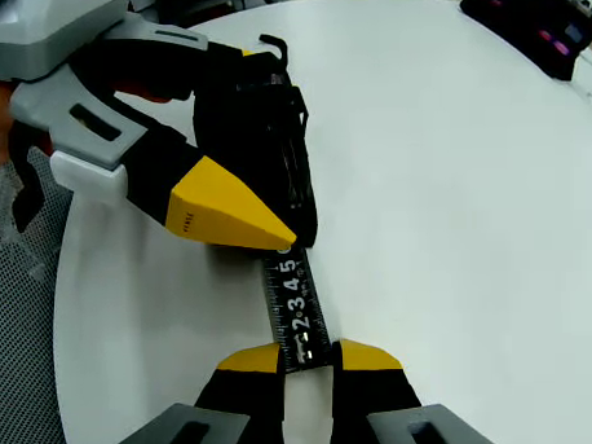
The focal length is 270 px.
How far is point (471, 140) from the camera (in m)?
0.181
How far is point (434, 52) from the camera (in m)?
0.248
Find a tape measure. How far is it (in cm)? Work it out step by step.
Pixel: (299, 326)
Edge pixels: (270, 316), (318, 303)
Span in the image = sqrt((318 - 270)**2 + (316 - 303)**2) = 50 px
Actual span ~ 2.1 cm
Depth = focal length * actual span / span in the image = 270 * 2.1 / 50 = 11.3 cm
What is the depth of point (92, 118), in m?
0.082
